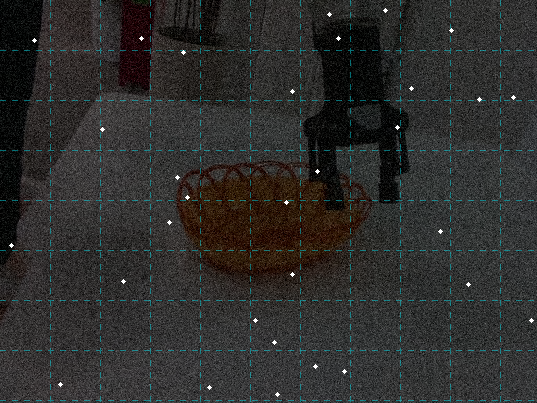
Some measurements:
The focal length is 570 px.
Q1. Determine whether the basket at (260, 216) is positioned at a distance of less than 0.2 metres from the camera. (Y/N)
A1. N

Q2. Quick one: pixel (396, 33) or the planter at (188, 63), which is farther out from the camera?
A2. planter at (188, 63)

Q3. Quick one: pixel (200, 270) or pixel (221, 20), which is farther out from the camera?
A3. pixel (221, 20)

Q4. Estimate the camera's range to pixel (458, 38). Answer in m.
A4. 1.32

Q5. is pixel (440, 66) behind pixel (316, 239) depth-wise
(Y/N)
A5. Y

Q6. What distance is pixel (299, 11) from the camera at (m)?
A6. 1.75

